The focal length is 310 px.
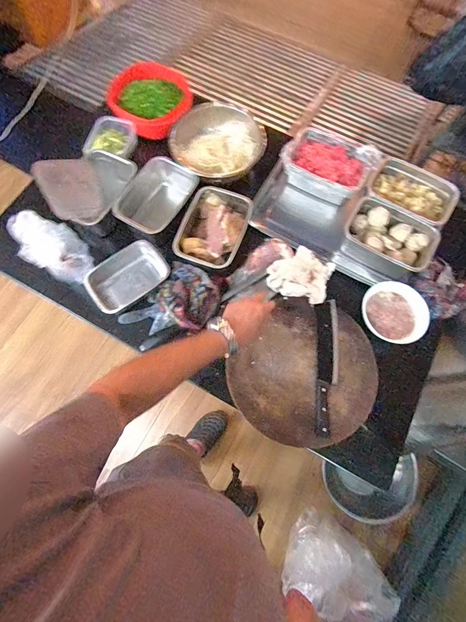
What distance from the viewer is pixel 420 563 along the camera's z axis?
41.95 inches

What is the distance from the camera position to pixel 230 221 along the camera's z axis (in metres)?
0.722

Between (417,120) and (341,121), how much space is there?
17.41 inches

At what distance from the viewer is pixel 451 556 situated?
1.081m

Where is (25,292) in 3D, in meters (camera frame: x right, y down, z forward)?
(-1.003, -0.088, 1.477)

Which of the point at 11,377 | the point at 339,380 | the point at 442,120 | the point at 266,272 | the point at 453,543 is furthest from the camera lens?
the point at 442,120

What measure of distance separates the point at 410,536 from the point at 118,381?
1265 mm

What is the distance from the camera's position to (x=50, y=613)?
16.4cm

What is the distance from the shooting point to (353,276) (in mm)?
766

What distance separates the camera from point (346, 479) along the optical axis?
1.192 m

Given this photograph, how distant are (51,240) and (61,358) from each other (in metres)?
0.929

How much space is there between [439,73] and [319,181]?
1.072 metres

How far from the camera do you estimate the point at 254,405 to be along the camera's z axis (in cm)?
66.7

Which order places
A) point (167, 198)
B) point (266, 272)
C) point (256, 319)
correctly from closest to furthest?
point (256, 319), point (266, 272), point (167, 198)

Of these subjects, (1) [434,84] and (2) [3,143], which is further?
(2) [3,143]

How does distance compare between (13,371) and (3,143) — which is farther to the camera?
(3,143)

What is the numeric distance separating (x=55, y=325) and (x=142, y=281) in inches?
33.98

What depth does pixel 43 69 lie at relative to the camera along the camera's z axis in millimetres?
2113

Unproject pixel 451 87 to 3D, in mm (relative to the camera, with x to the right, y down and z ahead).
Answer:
(932, -951, 1301)

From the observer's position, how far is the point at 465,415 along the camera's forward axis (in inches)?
31.63

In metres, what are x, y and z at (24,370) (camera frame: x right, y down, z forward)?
(-0.916, 0.261, 1.342)

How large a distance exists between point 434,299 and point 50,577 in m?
0.839

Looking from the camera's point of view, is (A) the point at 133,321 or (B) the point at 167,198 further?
(B) the point at 167,198
